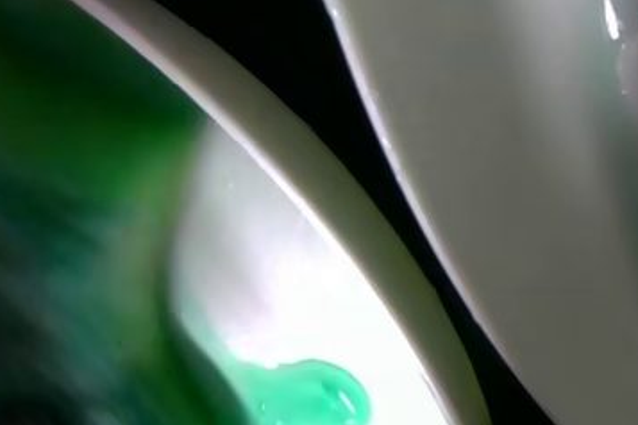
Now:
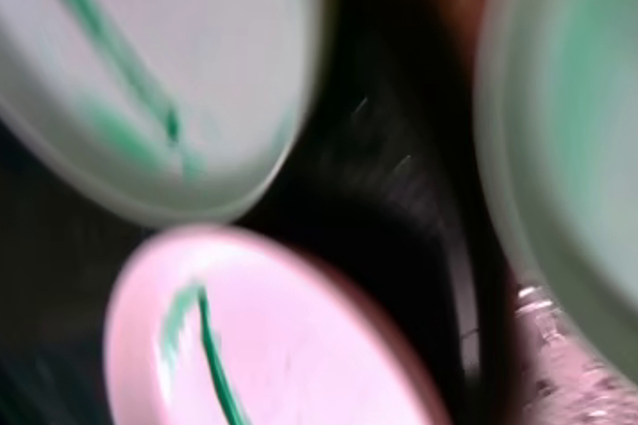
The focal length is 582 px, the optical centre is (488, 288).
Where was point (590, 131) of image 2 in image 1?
out of view
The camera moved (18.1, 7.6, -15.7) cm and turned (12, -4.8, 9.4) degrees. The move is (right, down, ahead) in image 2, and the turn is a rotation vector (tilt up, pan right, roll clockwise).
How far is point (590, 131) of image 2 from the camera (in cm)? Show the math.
Match in image 1: out of view, so can't triangulate
Depth ≈ 16.1 cm
